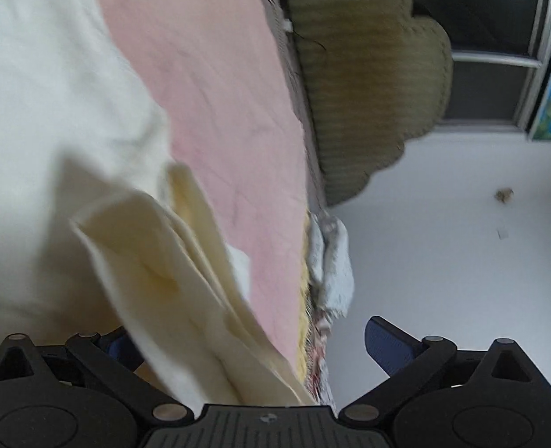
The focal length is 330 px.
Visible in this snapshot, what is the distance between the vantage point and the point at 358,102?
5.460 feet

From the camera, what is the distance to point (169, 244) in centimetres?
11.5

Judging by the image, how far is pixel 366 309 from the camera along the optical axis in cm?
209.2

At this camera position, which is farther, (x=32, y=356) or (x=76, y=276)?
(x=76, y=276)

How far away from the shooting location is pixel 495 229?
2.133 meters

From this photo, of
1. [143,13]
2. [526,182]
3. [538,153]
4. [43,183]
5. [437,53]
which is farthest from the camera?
[526,182]

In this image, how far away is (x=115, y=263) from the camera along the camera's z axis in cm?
11.2

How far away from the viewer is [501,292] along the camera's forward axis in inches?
73.93

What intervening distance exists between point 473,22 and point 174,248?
74.51 inches

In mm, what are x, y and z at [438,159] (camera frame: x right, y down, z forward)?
(1135, -461, 2061)

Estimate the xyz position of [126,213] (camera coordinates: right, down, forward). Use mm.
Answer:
(-55, -5, 113)

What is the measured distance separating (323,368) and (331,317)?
0.828 feet

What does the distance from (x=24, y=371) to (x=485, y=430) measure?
0.121m

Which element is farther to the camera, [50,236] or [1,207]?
[50,236]

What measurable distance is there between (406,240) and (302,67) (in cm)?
147.5

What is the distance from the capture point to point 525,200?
2171 millimetres

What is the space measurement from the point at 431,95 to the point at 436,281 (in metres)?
1.239

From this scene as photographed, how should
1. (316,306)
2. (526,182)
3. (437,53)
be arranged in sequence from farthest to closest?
(526,182)
(437,53)
(316,306)

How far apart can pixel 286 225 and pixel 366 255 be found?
1.827m

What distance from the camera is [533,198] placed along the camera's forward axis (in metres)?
2.156

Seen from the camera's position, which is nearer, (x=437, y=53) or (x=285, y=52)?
(x=285, y=52)

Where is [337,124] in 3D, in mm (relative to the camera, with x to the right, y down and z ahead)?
(357, -574, 1818)

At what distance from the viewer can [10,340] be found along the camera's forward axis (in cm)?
7.2
